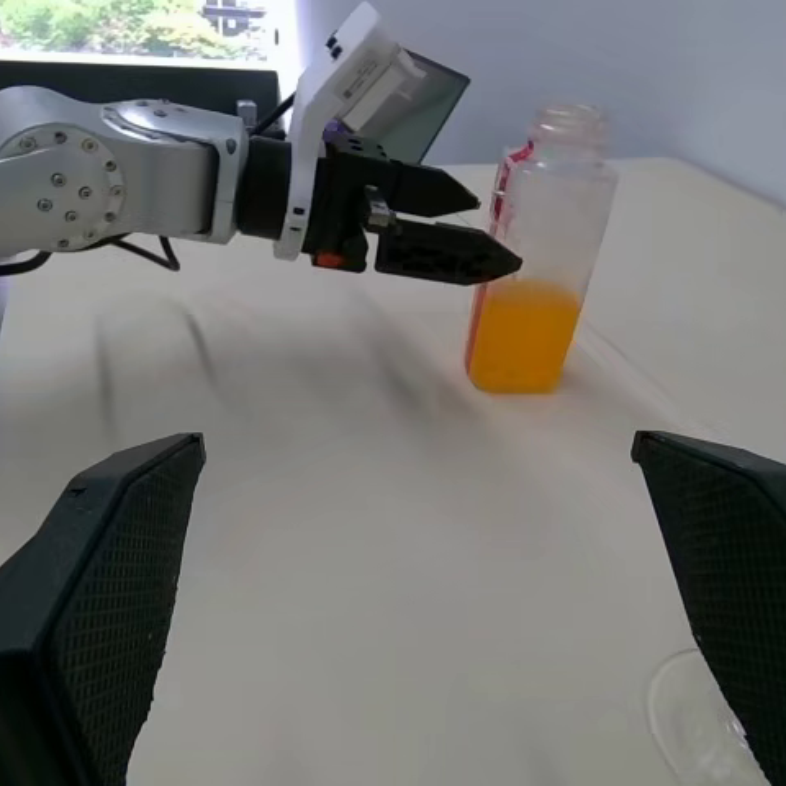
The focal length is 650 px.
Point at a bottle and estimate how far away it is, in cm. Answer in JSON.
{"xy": [554, 212], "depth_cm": 31.2}
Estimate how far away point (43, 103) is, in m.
0.267
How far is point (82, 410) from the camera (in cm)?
35.2
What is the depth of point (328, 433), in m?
0.347
